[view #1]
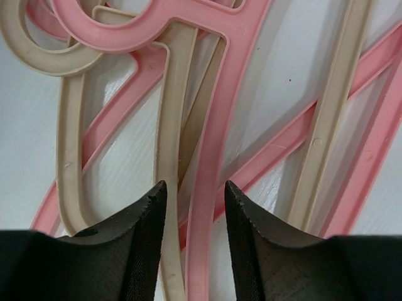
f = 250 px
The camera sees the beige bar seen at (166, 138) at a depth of 158 mm.
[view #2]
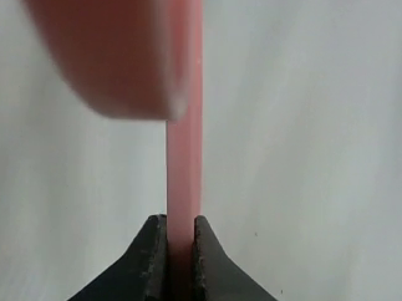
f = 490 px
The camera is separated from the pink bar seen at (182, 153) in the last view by 123 mm.
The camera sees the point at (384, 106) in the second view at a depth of 449 mm.
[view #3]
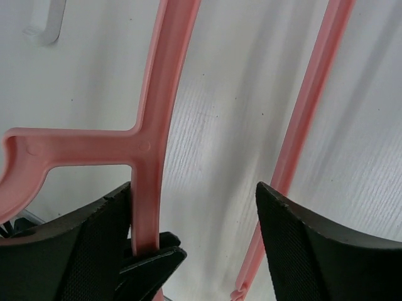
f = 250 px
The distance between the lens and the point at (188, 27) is 115 mm.
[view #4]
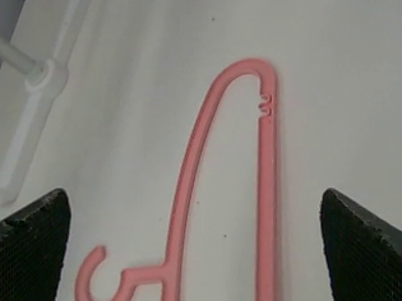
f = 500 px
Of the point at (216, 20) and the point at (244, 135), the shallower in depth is the point at (244, 135).
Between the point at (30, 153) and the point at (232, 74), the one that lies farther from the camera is the point at (30, 153).
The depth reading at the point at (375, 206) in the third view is 202 mm.
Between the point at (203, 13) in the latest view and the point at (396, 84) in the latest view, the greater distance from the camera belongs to the point at (203, 13) in the latest view.
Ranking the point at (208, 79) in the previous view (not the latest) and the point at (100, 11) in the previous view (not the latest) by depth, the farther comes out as the point at (100, 11) in the previous view (not the latest).
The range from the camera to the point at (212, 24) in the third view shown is 239 mm.
